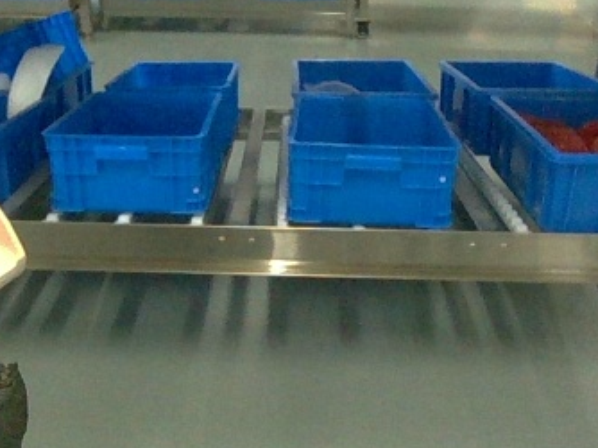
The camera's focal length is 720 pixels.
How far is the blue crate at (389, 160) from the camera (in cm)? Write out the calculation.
True size: about 30.6 cm
Edges: (290, 157), (455, 163)
Apparent size = sqrt((455 - 290)^2 + (163 - 157)^2) = 165 px
Depth = focal length * true size / apparent size = 720 * 30.6 / 165 = 133.5 cm
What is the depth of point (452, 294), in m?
1.789
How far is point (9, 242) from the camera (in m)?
0.308
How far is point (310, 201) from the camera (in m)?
1.403
